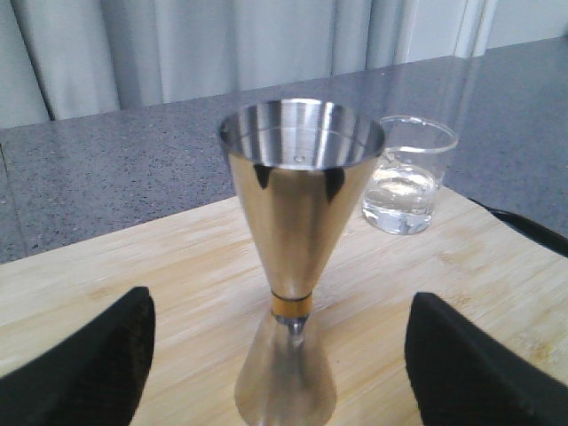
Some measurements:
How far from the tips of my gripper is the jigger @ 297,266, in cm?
approx. 2.0 centimeters
